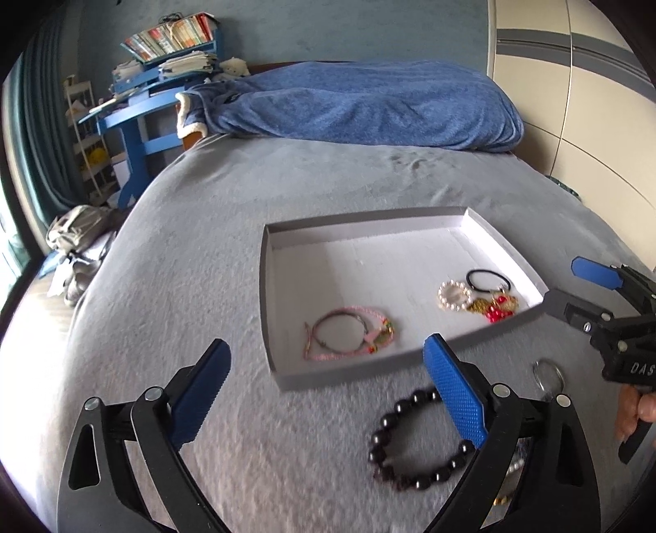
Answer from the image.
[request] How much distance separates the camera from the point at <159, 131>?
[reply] Roughly 1.287 meters.
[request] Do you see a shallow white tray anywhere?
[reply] yep
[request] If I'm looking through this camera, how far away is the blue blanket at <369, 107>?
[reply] It's about 0.753 meters away.
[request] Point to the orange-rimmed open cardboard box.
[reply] The camera can't see the orange-rimmed open cardboard box from here.
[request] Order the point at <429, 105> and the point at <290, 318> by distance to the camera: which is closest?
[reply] The point at <290, 318> is in front.
